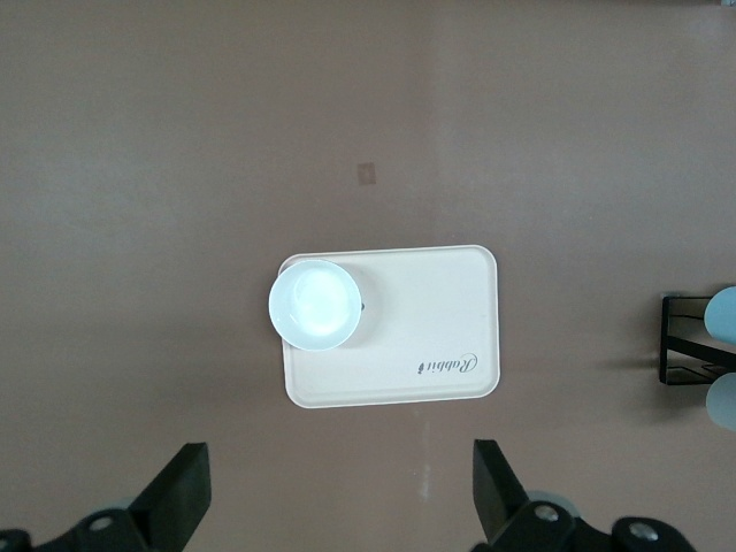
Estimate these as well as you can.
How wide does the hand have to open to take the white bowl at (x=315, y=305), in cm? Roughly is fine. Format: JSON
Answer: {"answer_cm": 12}
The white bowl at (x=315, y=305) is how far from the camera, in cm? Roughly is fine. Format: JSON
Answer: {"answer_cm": 61}
